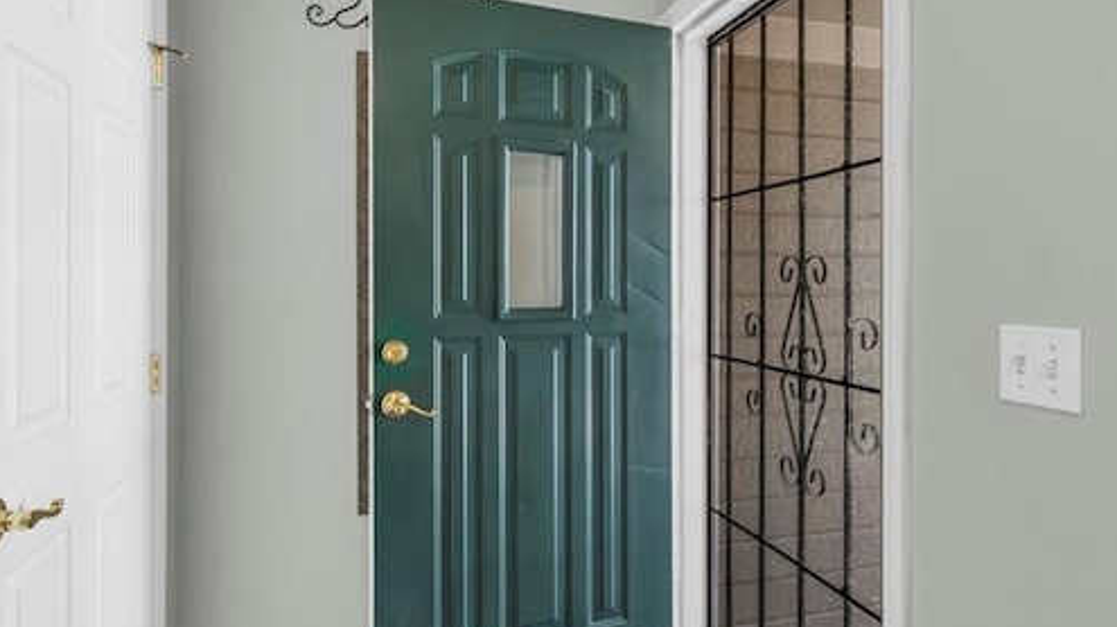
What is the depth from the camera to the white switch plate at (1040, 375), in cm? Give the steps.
Edges: (1040, 325), (1040, 409)
Actual size parallel to the image plane: about 11.7 cm
Size in pixels = 409 - 325 = 84 px
Focal length: about 700 px
Depth = focal length * actual size / size in pixels = 700 * 11.7 / 84 = 97.5 cm
